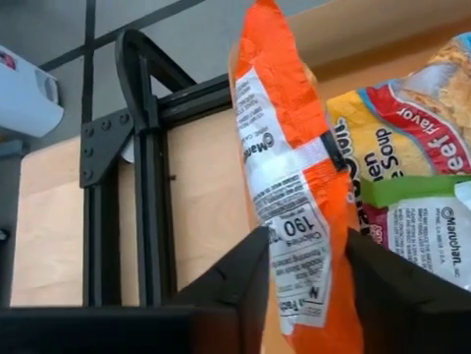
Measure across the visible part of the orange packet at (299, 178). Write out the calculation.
True size ≈ 3.1 cm
Endpoints: (249, 191), (345, 168)
Size in pixels = √((345 - 249)² + (191 - 168)²) = 99 px
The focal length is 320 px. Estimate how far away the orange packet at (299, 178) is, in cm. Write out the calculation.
Distance = focal length × true size / size in pixels = 320 × 3.1 / 99 = 10.0 cm
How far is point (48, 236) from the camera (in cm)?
29.4
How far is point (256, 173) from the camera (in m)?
0.104
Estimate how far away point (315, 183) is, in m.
0.096
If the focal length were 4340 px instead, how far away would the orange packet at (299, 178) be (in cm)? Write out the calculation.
Distance = focal length × true size / size in pixels = 4340 × 3.1 / 99 = 135.9 cm
